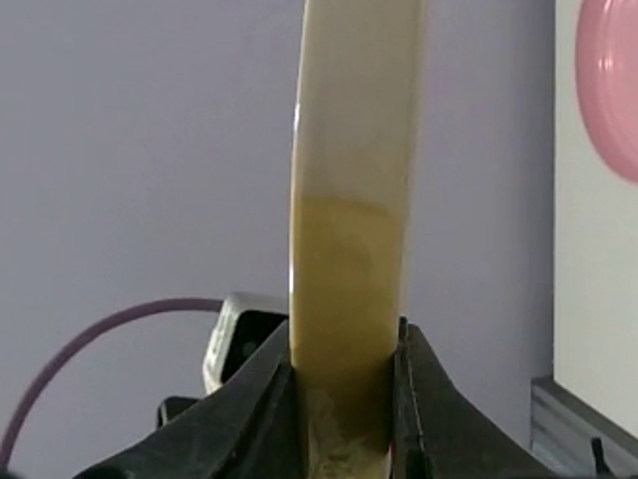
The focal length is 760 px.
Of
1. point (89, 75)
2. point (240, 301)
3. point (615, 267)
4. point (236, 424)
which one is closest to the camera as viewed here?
point (236, 424)

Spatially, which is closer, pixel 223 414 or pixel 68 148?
pixel 223 414

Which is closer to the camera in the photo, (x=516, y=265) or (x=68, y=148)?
(x=68, y=148)

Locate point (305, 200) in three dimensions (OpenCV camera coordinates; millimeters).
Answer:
(-2, -5, 99)

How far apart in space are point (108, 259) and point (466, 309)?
36.2cm

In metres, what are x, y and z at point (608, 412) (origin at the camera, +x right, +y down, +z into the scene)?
(0.264, 0.158, 0.666)

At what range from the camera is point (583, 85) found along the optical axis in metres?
0.62

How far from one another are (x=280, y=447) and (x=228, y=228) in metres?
0.65

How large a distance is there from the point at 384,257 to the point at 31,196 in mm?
656

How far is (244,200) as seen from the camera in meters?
0.73

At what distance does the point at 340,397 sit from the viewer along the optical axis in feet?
0.37

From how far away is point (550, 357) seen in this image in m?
0.81

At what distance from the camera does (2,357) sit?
0.72 metres

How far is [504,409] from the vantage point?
0.81 m

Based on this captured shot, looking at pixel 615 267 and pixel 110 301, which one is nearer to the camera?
pixel 615 267

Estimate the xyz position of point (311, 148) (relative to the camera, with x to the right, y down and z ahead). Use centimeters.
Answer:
(-0.1, -1.2, 9.7)

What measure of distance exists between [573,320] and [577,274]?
49mm

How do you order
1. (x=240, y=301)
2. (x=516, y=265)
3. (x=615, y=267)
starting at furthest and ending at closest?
(x=516, y=265)
(x=615, y=267)
(x=240, y=301)

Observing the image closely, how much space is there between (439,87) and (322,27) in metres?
0.67

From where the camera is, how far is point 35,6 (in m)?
0.67

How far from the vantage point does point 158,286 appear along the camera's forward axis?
73.0 centimetres

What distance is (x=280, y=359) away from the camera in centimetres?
12.0

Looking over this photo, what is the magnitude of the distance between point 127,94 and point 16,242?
168mm
